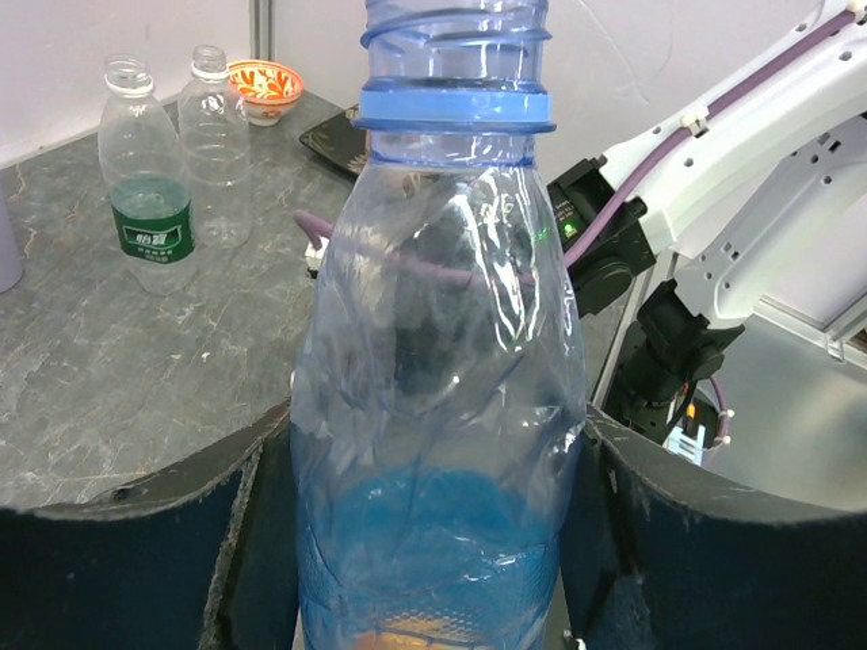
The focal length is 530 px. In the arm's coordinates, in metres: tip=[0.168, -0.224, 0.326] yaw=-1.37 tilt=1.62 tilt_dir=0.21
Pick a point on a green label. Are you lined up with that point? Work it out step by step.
Green label: pixel (164, 240)
Going straight down, the gripper lands at: (343, 644)
Offset right in the image ~ -0.205 m
Offset up in the image ~ 0.296 m
Image right, in the arm's axes = (cos(yaw), sin(yaw)) = (cos(-1.37), sin(-1.37)) = (0.199, -0.980)
Image up, in the arm's axes = (-sin(yaw), cos(yaw)) = (0.980, 0.199)
Move = offset right * image right + offset up * image up = -0.205 * (0.199, -0.980) + 0.296 * (0.980, 0.199) = (0.249, 0.260) m
Target = tip + move = (0.168, -0.224) + (0.249, 0.260) = (0.417, 0.036) m
Length of the move = sqrt(0.249**2 + 0.260**2) = 0.360 m
Lined up (within 0.02 m)? 0.360 >= 0.02, so no
